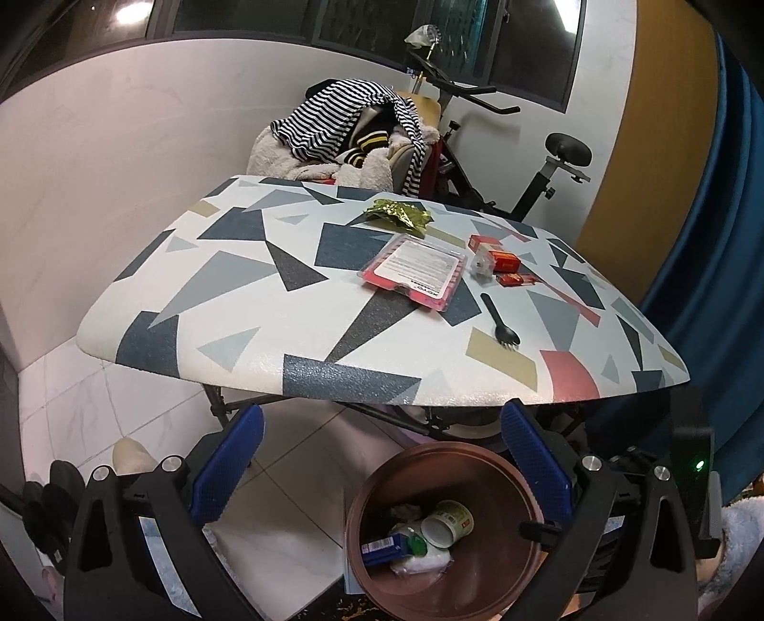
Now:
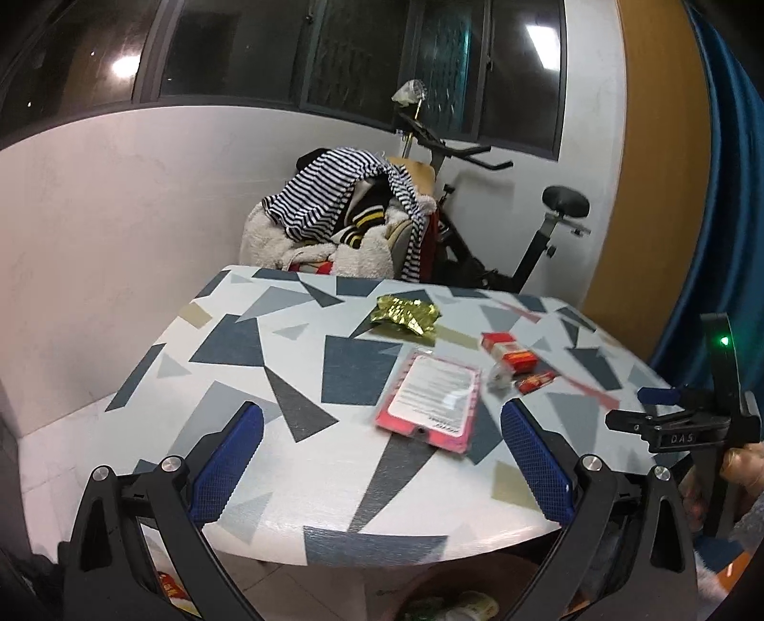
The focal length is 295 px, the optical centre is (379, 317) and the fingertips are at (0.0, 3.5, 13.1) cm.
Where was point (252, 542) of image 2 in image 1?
[233, 370]
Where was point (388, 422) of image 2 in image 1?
[373, 279]
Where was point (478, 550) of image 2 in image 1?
[450, 401]
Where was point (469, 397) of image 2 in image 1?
[450, 274]
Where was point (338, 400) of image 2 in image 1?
[330, 265]
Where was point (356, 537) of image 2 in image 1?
[332, 367]
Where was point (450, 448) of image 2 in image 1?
[429, 306]
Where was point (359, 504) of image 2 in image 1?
[339, 340]
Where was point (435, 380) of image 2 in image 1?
[421, 257]
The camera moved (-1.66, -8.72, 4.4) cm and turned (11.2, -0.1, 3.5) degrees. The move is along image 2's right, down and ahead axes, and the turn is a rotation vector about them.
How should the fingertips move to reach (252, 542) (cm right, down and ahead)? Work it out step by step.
Same point in image 1: (233, 370)
Lens distortion: too large to triangulate
Depth ≈ 17.0 cm
Right of the camera ≈ -10.4 cm
Down from the camera ≈ 18.3 cm
From the fingertips = (right, down, depth) - fingertips = (-10.4, 18.3, 17.0) - (0.0, 3.5, 13.1) = (-10.4, 14.8, 3.9) cm
Is that point where the fingertips would close? no
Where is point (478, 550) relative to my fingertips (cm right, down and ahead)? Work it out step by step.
Same point in image 1: (450, 401)
Lens distortion: too large to triangulate
Depth ≈ 18.7 cm
Right of the camera ≈ 8.7 cm
Down from the camera ≈ 20.4 cm
From the fingertips = (right, down, depth) - fingertips = (8.7, 20.4, 18.7) - (0.0, 3.5, 13.1) = (8.7, 16.9, 5.6) cm
Is that point where the fingertips would close? no
